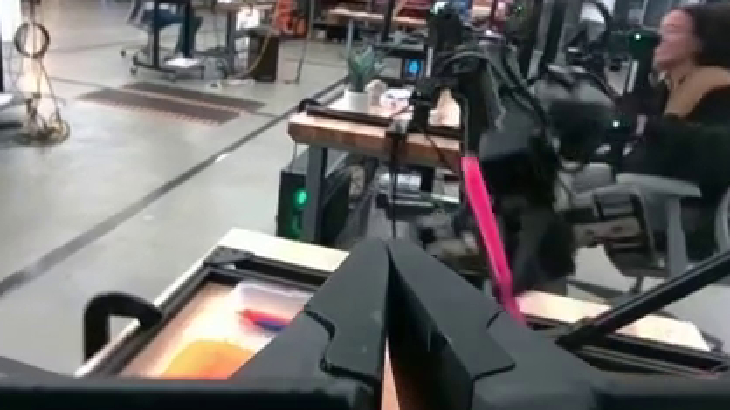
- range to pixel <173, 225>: 3.1m
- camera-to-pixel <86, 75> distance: 5.7m
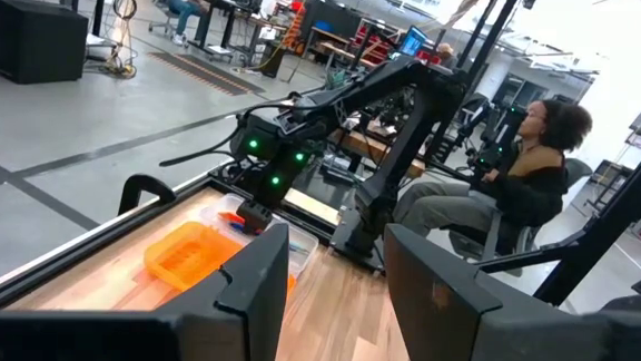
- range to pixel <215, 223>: 0.7m
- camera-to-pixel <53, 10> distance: 3.0m
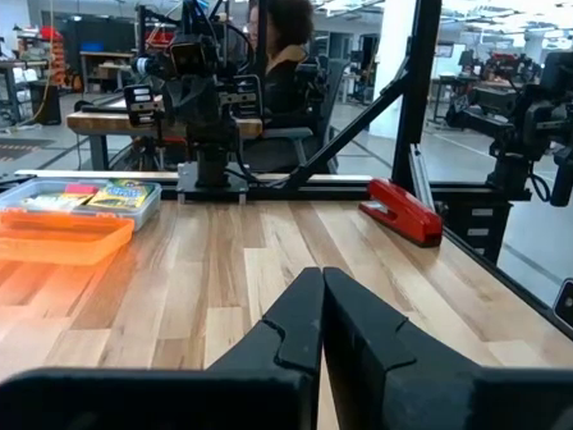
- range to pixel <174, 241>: 0.6m
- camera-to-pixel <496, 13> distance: 4.8m
